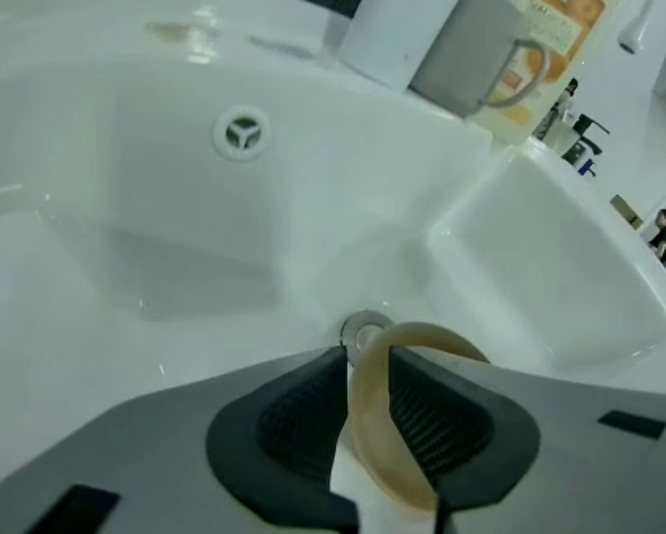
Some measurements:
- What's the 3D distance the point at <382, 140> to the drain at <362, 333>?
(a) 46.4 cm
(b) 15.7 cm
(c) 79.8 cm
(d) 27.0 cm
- b
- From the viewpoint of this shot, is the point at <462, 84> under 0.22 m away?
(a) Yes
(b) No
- a
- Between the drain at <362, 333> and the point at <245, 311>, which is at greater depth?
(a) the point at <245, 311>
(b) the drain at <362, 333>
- b
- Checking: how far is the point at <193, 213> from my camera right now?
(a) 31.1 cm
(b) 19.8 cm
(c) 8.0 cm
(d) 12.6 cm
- d
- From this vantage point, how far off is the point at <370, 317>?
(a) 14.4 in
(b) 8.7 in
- b
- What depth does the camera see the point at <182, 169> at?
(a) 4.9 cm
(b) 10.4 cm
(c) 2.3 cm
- b
